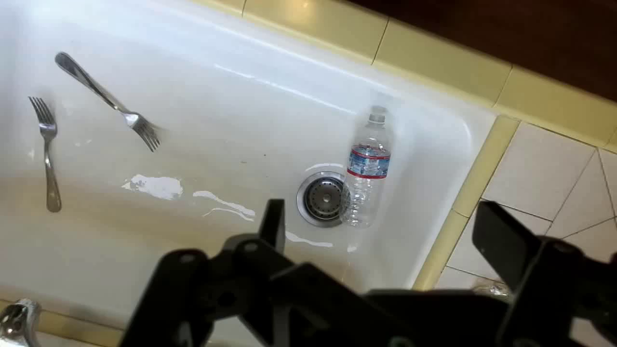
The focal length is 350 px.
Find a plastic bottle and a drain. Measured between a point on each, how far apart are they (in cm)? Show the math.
Plastic bottle: at (369, 155), depth ≈ 56.7 cm
Drain: at (320, 192), depth ≈ 64.7 cm
Offset in the image plane ≈ 9.9 cm
Depth offset = 64.7 − 56.7 = 8.0 cm
Distance = √(offset in the image plane² + depth offset²) = √(9.9² + 8.0²) = 12.7 cm
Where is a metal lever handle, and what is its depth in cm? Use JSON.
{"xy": [20, 313], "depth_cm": 29.2}
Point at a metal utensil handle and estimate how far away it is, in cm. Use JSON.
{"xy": [65, 61], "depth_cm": 56.8}
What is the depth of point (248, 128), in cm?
60.6
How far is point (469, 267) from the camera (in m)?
0.500
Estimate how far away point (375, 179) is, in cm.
58.7
